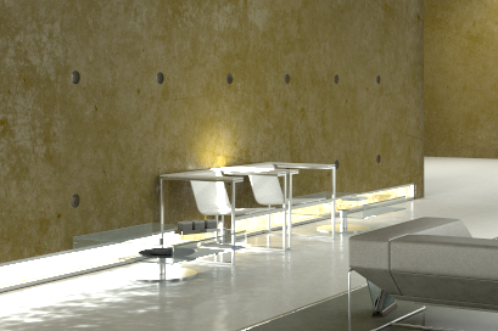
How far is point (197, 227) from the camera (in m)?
7.95
